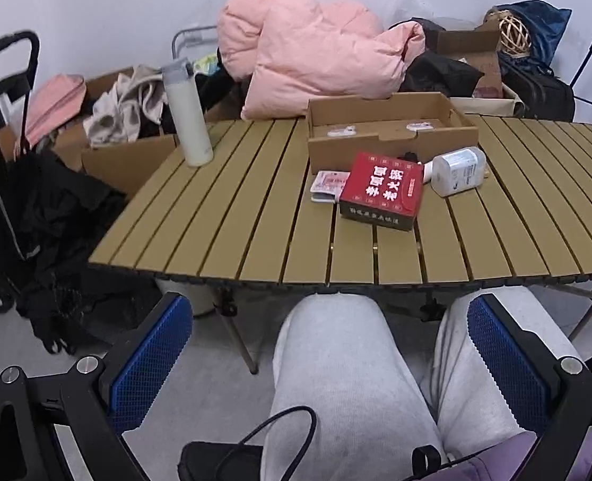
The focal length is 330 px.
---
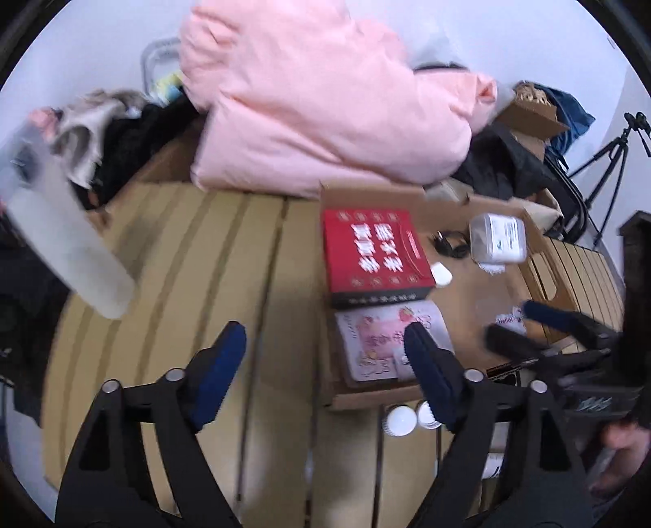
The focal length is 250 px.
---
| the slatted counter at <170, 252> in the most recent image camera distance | 27.2 cm. |
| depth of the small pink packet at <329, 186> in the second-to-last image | 50.9 cm. |
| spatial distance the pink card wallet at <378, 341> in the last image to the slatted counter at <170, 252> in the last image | 26.0 cm. |
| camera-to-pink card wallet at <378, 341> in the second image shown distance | 21.0 cm. |
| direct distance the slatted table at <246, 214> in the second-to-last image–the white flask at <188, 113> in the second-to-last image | 25.3 cm. |
